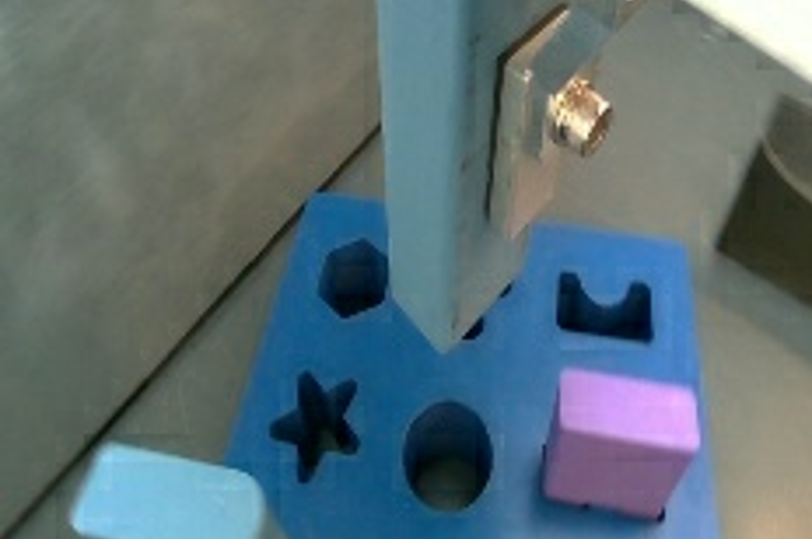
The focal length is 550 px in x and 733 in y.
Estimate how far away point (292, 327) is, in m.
0.296
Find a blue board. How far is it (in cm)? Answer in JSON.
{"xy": [369, 537], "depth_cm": 24.2}
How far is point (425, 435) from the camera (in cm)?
28.5
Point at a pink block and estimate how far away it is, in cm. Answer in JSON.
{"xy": [624, 442], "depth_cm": 20.9}
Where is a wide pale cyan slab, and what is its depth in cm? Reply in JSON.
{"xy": [194, 537], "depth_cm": 14.4}
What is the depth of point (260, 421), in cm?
27.0
